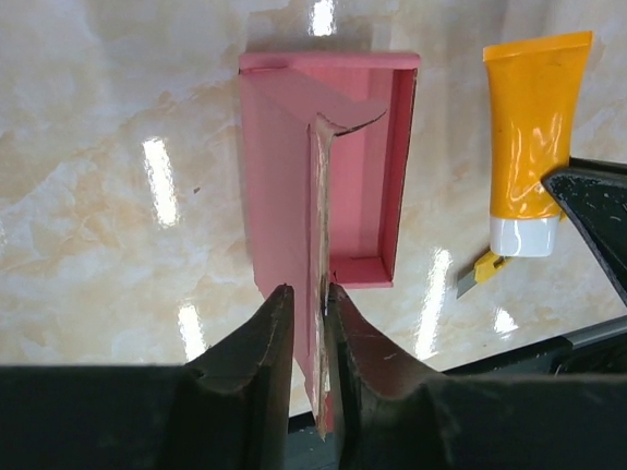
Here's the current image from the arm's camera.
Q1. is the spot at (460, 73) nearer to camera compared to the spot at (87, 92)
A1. No

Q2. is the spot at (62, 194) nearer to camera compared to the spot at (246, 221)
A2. Yes

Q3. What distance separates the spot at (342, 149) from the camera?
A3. 241 mm

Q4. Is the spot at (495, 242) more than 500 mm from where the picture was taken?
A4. No

